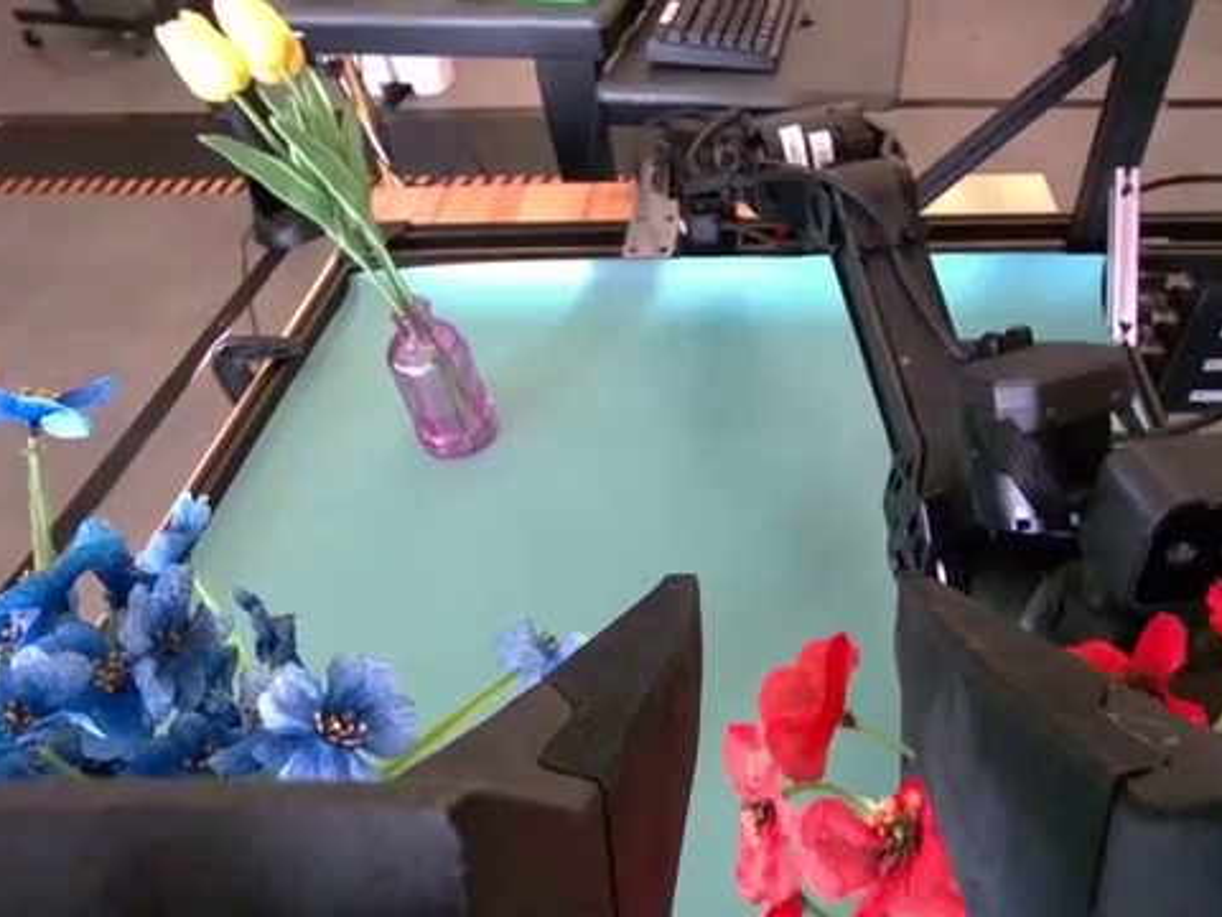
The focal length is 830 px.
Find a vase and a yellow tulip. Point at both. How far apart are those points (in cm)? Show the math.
Vase: pixel (446, 396), depth ≈ 63.2 cm
Yellow tulip: pixel (207, 62), depth ≈ 47.1 cm
Difference across the image ≈ 19.8 cm
Depth difference = 63.2 - 47.1 = 16.1 cm
Total distance = sqrt(difference across the image^2 + depth difference^2) = sqrt(19.8^2 + 16.1^2) = 25.5 cm
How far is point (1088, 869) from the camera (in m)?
0.061
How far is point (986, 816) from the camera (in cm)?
7.8
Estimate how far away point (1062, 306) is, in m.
0.741
